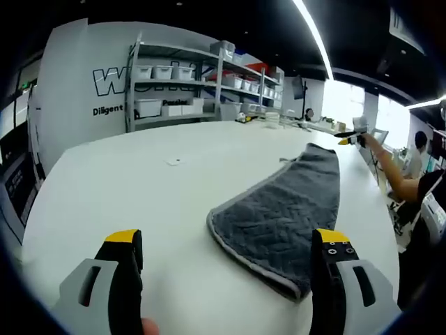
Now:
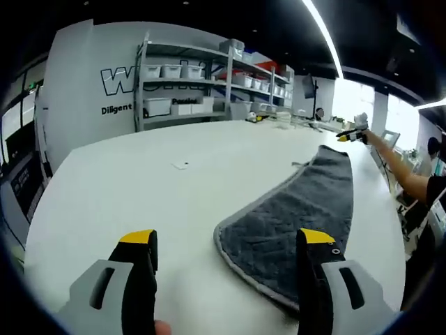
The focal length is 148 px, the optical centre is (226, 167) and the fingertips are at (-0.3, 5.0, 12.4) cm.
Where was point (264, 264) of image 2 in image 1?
[255, 245]
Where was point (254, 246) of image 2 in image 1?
[245, 230]
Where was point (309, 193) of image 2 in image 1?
[296, 185]
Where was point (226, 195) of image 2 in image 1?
[217, 187]
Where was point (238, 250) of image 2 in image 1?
[230, 233]
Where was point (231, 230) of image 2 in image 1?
[223, 217]
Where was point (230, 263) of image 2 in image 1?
[223, 244]
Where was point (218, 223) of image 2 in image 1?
[211, 209]
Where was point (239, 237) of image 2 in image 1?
[230, 223]
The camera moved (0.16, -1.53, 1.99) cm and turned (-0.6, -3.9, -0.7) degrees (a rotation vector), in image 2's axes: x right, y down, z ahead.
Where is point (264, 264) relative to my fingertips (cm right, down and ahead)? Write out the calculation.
In image 1: (255, 245)
Lens distortion: too large to triangulate
Estimated depth ≈ 13.6 cm
Right of the camera ≈ 4.3 cm
Down from the camera ≈ 10.8 cm
From the fingertips = (right, down, depth) - fingertips = (4.3, 10.8, 13.6) - (-0.3, 5.0, 12.4) = (4.6, 5.8, 1.2) cm
Between the fingers? no
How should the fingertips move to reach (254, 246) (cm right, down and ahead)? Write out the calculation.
In image 1: (245, 230)
Lens distortion: too large to triangulate
Estimated depth ≈ 15.9 cm
Right of the camera ≈ 3.5 cm
Down from the camera ≈ 9.6 cm
From the fingertips = (right, down, depth) - fingertips = (3.5, 9.6, 15.9) - (-0.3, 5.0, 12.4) = (3.8, 4.6, 3.5) cm
Between the fingers? no
